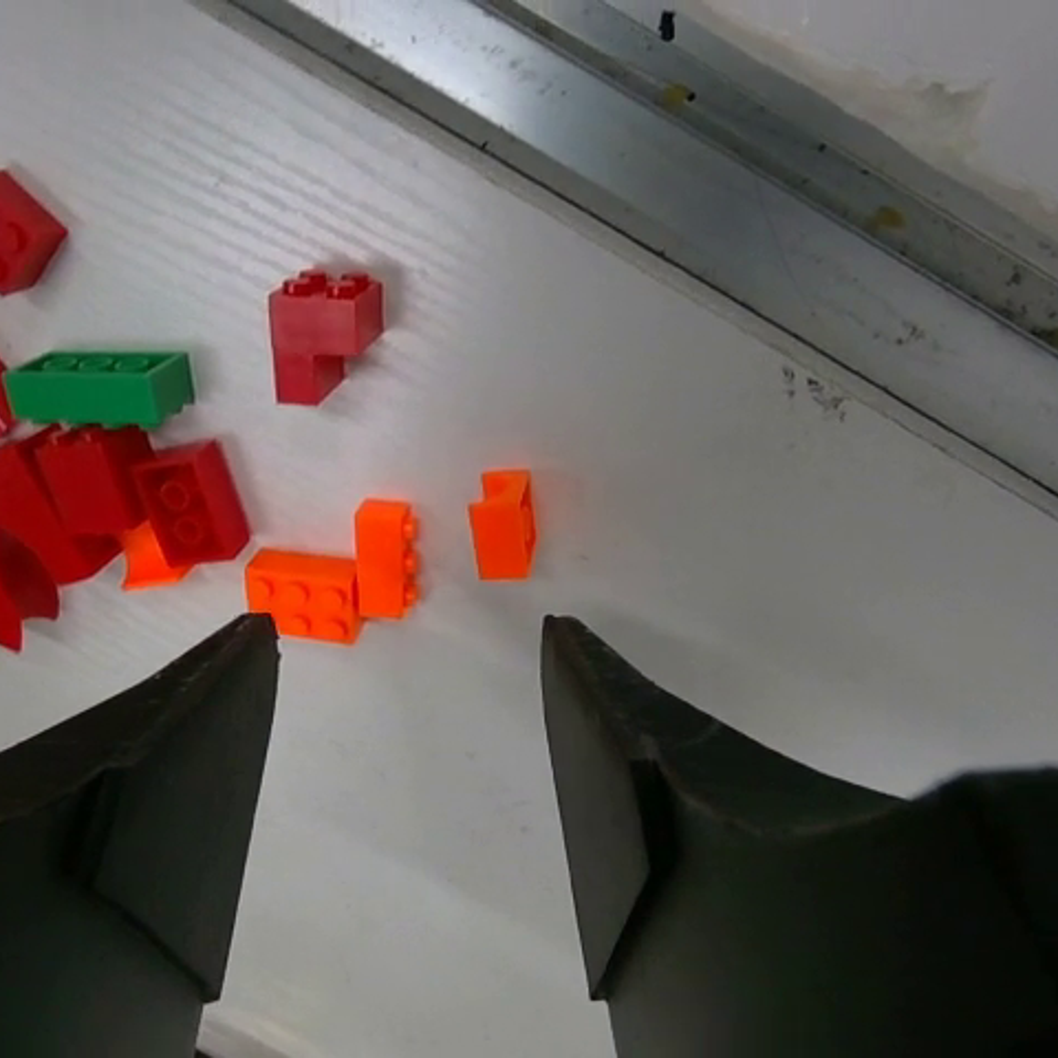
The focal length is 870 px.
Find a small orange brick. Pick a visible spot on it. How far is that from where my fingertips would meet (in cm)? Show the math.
Where the fingertips would meet: pixel (402, 635), depth ≈ 14.9 cm
Small orange brick: pixel (305, 589), depth ≈ 18.0 cm
Forward = object depth - fingertip depth = 18.0 - 14.9 = 3.1 cm
Right of the fingertips ≈ -2.1 cm
Down from the fingertips ≈ -0.6 cm
Total distance = sqrt(forward^2 + right^2 + down^2) = sqrt(3.1^2 + (-2.1)^2 + (-0.6)^2) = 3.8 cm
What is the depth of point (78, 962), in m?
0.071
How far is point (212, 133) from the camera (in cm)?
15.0
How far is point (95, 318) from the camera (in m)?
0.171
